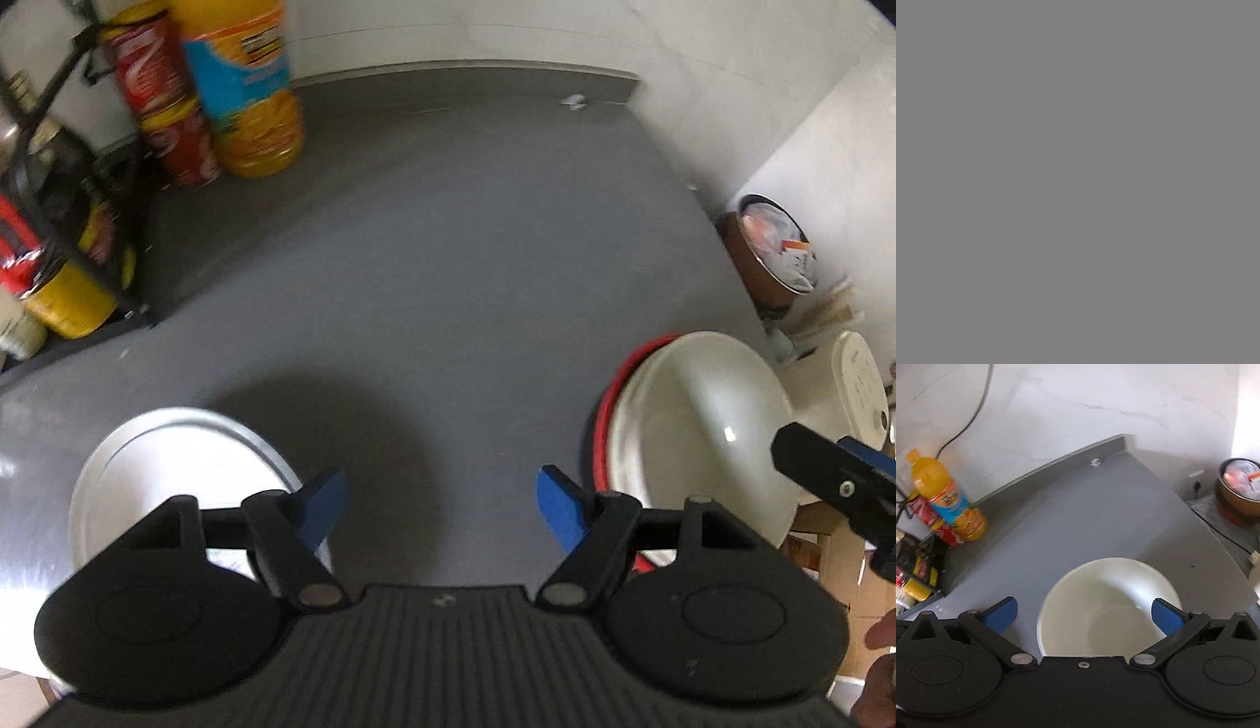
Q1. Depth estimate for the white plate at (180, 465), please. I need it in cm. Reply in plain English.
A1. That's 24.6 centimetres.

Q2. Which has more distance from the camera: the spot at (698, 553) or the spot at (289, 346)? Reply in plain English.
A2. The spot at (289, 346) lies farther out.

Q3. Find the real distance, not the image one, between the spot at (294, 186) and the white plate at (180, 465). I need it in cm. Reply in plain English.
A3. 25.8 centimetres or so.

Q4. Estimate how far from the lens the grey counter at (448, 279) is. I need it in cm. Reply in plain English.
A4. Maybe 32.9 centimetres.

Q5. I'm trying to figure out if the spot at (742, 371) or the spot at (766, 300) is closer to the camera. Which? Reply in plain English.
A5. The spot at (742, 371), it seems.

